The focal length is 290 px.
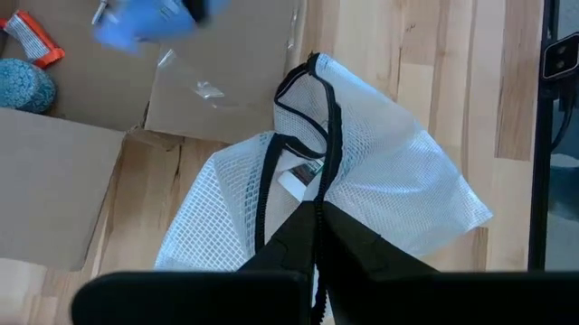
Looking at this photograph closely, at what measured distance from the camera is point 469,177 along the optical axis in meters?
0.37

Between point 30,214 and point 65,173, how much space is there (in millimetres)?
46

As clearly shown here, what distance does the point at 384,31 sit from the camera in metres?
0.39

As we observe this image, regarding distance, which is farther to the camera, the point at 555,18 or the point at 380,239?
the point at 555,18

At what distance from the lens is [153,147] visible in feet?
1.25

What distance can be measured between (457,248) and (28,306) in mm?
544

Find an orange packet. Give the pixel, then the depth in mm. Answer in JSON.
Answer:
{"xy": [36, 41], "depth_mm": 372}

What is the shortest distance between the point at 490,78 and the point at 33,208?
1.749 ft

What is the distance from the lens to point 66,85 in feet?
1.25

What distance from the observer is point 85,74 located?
381 millimetres

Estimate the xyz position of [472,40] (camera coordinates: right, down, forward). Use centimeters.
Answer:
(24.2, -16.8, 38.8)

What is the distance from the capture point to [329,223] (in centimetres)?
8.5

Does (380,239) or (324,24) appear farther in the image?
(324,24)

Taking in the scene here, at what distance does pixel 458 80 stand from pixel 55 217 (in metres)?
0.48

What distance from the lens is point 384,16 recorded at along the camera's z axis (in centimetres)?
39.2

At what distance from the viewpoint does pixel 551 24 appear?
0.39 m

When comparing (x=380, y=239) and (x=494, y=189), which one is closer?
(x=380, y=239)

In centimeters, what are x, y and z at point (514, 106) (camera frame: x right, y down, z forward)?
(29.2, -7.7, 38.0)
